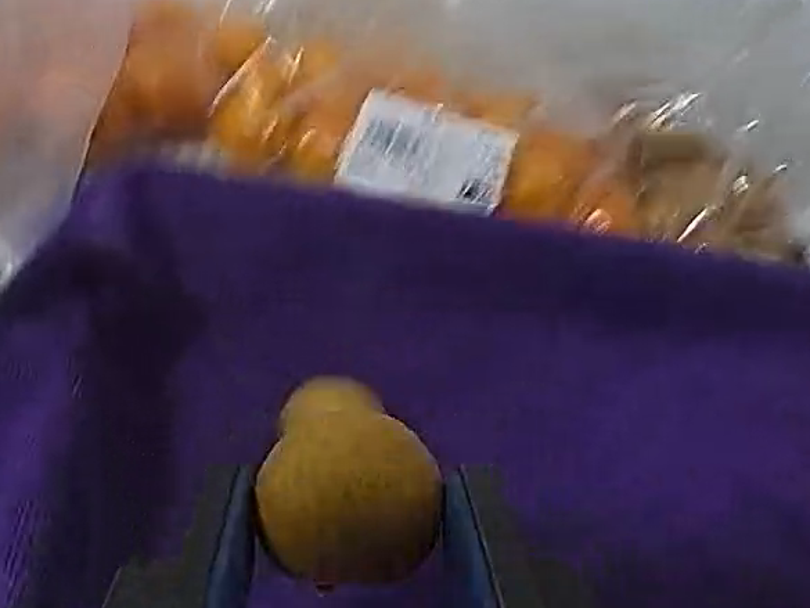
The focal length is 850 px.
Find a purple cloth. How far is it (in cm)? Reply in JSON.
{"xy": [655, 402], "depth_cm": 25.6}
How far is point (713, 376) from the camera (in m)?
0.27
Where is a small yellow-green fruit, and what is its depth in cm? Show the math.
Position in the image: (348, 496)
Edge pixels: (257, 504), (439, 491)
Span in pixels = sqrt((439 - 257)^2 + (504 - 491)^2) = 182 px
Actual span ≈ 2.5 cm
Distance = focal length * actual span / span in pixels = 850 * 2.5 / 182 = 11.7 cm
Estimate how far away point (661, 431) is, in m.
0.25
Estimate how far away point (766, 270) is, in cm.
27.5
